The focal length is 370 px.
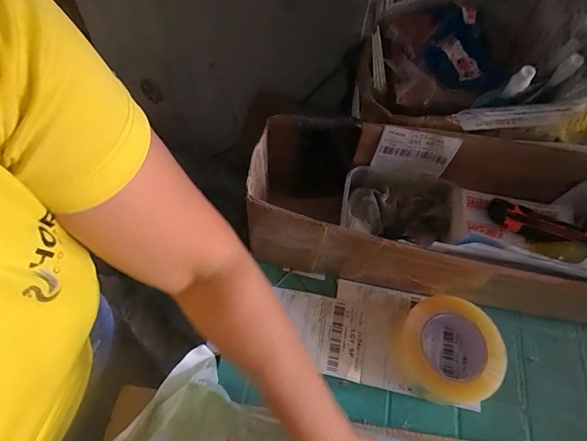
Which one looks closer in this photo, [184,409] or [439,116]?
[184,409]

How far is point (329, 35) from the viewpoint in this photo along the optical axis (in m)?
0.764

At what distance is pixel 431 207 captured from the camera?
52.9 cm

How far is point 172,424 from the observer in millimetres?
406

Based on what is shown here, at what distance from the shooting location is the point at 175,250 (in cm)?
26.5

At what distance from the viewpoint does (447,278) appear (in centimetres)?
45.8

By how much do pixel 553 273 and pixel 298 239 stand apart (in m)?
0.279

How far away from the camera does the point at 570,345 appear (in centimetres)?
51.8

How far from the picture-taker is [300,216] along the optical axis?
16.54 inches

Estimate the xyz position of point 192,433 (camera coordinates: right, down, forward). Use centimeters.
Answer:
(-11.0, 23.2, 40.3)

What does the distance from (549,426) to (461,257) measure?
27.2 cm

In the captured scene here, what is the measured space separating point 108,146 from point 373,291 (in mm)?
423

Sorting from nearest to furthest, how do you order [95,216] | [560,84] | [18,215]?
[18,215] < [95,216] < [560,84]

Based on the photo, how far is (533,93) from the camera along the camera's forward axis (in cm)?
46.3

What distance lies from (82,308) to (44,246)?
55 millimetres

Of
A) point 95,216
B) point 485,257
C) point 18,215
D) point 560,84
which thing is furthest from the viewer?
point 560,84

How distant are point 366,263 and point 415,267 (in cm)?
5.9

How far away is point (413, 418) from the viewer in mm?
459

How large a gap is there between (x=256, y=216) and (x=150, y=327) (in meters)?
0.525

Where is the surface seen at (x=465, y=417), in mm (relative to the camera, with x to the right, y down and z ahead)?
(214, 244, 465)

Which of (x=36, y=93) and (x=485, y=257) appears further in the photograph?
(x=485, y=257)

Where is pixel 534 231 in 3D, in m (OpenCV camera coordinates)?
(0.343, 0.015, 0.535)

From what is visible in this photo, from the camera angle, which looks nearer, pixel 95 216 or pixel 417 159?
pixel 95 216
